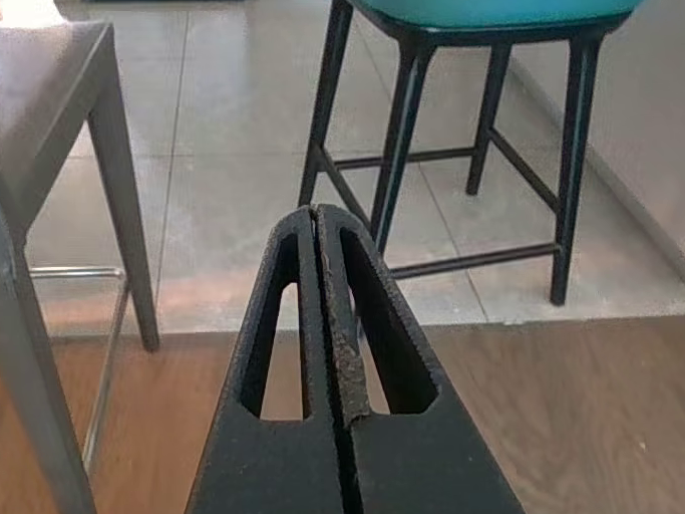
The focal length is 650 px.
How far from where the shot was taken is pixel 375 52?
2.16 m

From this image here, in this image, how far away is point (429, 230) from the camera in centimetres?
143.1

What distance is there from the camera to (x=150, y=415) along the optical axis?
1003 mm

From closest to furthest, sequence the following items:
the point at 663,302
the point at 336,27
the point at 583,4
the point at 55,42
1. the point at 55,42
2. the point at 583,4
3. the point at 336,27
4. the point at 663,302

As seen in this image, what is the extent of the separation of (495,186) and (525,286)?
355 millimetres

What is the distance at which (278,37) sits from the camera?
2198mm

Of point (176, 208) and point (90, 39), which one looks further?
point (176, 208)

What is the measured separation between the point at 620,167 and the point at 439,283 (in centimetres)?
49.2

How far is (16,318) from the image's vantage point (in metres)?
0.48

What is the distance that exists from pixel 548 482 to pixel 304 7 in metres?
1.97

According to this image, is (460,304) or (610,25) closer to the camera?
(610,25)

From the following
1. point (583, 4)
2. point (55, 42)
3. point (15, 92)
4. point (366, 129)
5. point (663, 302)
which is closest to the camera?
point (15, 92)

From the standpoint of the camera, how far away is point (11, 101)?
56.5 centimetres

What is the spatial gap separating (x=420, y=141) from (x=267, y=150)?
0.40 m

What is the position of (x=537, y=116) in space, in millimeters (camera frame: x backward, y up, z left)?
(-1855, 388, -530)

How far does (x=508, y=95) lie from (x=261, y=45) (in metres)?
0.81

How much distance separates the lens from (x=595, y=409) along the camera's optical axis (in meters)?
1.09

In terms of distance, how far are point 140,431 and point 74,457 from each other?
384mm

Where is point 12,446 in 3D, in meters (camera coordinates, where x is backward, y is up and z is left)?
(-0.929, -0.289, 0.503)

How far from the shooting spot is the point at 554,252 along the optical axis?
120.3cm

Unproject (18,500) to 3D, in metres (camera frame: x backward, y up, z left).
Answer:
(-0.866, -0.346, 0.459)

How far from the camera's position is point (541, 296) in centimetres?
129.0
